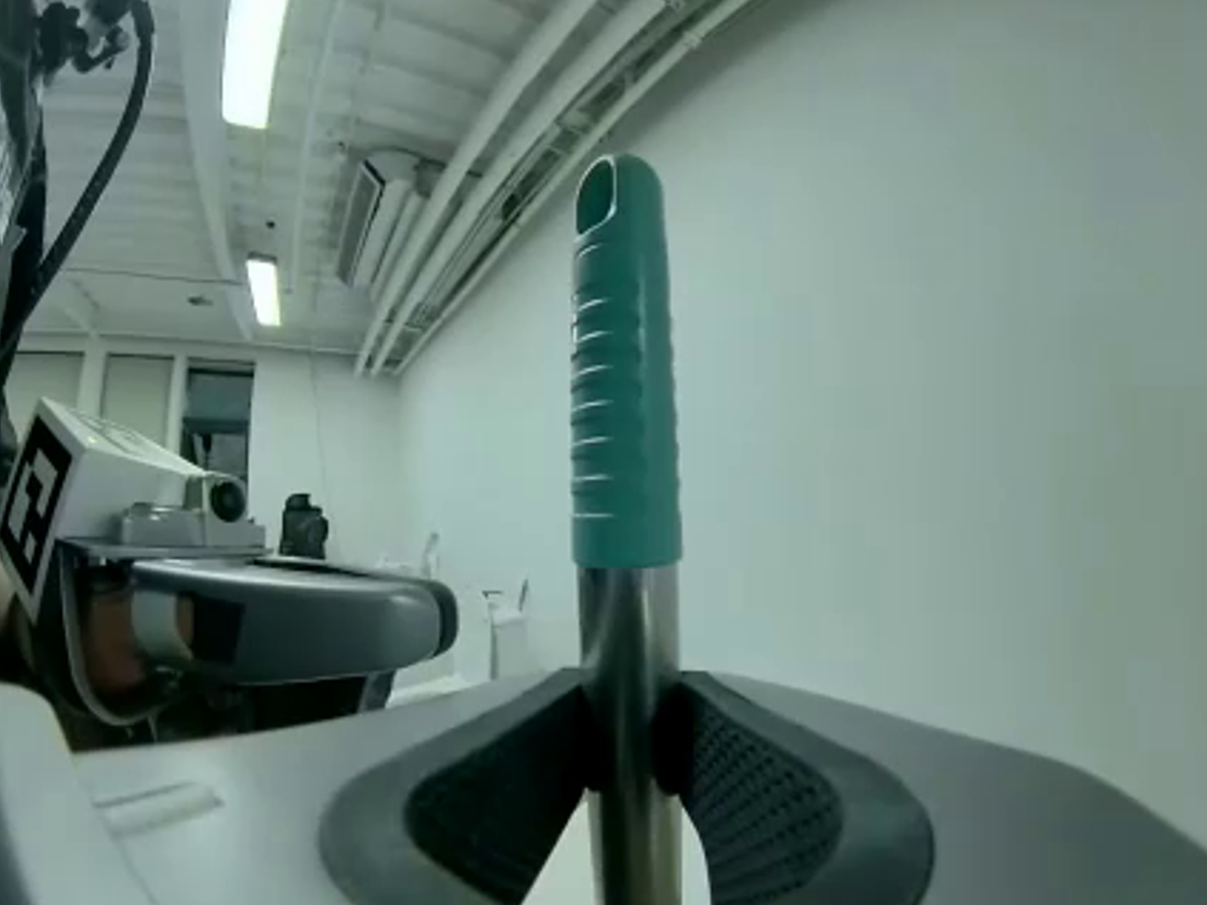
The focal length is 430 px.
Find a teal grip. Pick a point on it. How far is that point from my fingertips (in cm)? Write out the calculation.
Where the fingertips would meet: at (612, 657), depth ≈ 10.7 cm
Teal grip: at (620, 375), depth ≈ 9.6 cm
Forward = object depth − fingertip depth = 9.6 − 10.7 = -1.1 cm
Right of the fingertips ≈ 0.3 cm
Down from the fingertips ≈ -7.1 cm
Total distance = √(forward² + right² + down²) = √((-1.1)² + 0.3² + (-7.1)²) = 7.2 cm
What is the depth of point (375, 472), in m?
3.912
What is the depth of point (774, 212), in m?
0.972
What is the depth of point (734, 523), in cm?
106.0
